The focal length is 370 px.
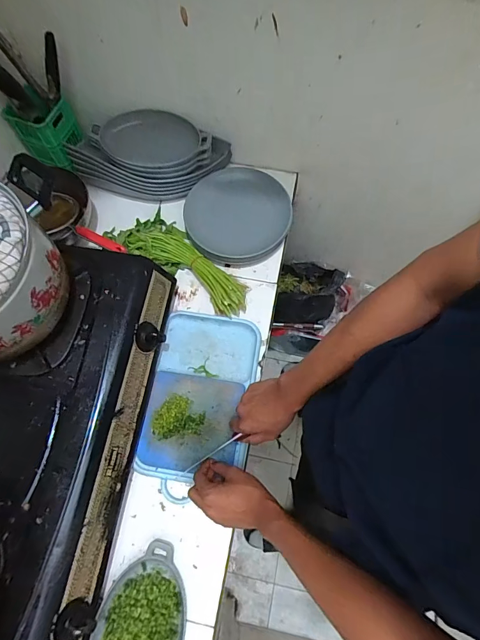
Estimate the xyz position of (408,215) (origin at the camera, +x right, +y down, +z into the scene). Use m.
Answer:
(0.454, -0.282, 0.993)

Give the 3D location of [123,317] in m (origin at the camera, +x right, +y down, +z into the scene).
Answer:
(-0.200, -0.004, 0.631)

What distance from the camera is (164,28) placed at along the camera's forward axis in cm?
63.4

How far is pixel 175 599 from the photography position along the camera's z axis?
0.572 m

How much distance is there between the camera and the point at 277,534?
48.3cm

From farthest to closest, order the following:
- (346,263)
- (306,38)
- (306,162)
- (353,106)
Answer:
(346,263) → (306,162) → (353,106) → (306,38)

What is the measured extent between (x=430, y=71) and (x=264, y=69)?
0.940ft

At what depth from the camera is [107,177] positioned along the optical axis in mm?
807

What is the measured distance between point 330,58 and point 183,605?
36.18 inches

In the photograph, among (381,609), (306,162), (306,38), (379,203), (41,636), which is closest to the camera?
(381,609)

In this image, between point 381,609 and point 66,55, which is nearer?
point 381,609

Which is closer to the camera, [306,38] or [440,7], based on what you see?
[440,7]

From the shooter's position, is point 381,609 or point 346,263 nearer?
point 381,609

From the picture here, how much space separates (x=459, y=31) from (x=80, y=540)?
3.054ft

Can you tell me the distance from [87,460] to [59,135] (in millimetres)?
638

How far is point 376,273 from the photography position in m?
1.186

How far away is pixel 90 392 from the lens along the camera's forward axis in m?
0.580

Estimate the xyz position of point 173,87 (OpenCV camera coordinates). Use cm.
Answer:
(-13.4, -47.1, 74.5)

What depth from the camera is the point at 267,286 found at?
774 millimetres

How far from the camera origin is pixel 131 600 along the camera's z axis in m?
0.571

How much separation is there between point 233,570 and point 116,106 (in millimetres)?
1402

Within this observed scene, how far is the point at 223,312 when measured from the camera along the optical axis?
72.1 centimetres

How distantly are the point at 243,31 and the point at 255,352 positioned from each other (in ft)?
1.807
